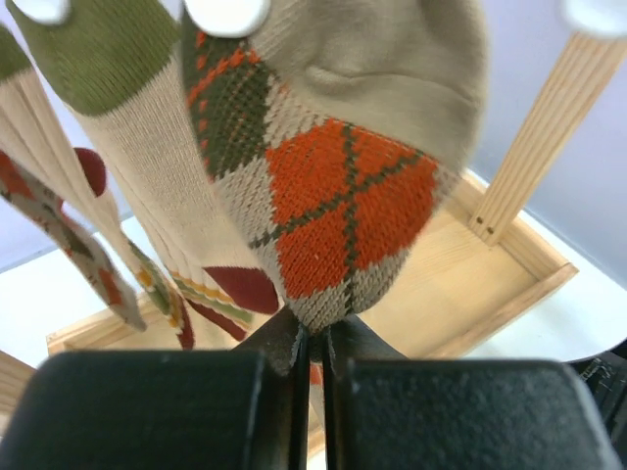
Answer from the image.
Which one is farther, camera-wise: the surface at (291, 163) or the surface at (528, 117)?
The surface at (528, 117).
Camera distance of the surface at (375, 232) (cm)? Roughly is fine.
About 9 cm.
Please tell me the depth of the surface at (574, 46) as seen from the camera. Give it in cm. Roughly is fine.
About 34 cm.
